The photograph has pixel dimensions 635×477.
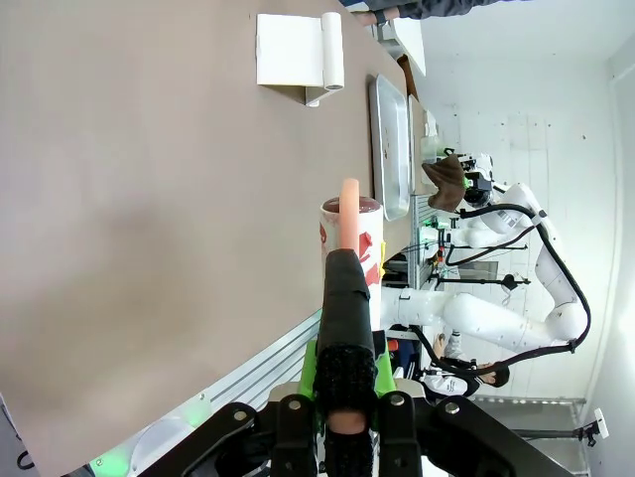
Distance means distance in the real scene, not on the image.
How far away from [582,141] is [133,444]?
13.738ft

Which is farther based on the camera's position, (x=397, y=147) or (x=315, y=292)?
(x=397, y=147)

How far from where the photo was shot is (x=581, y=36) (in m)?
2.283

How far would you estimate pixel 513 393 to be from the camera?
379.7 centimetres

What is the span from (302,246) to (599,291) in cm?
408.5

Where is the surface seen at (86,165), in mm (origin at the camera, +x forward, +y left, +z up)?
(231, 175, 59)

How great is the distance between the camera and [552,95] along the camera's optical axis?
118.39 inches

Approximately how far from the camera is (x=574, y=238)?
3.167 meters

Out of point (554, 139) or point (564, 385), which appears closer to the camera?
point (554, 139)

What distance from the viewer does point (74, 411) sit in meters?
0.214

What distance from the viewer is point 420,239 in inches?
86.82

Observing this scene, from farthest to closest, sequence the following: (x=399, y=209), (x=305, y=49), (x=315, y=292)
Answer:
(x=399, y=209)
(x=315, y=292)
(x=305, y=49)

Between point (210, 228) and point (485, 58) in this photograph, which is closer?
point (210, 228)

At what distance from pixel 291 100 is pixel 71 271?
377mm

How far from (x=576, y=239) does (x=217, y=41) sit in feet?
13.244

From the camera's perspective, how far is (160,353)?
30.0 cm

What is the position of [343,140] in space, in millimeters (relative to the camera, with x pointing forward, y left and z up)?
(662, -50, 194)

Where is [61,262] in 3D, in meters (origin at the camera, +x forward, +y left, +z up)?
(0.214, 0.186, -0.014)

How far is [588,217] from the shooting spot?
3055mm

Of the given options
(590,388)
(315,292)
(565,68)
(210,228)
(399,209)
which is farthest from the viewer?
(590,388)

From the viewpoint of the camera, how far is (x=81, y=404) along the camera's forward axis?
221 mm

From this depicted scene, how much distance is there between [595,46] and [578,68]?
0.436 meters

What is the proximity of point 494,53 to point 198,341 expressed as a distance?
4.042m
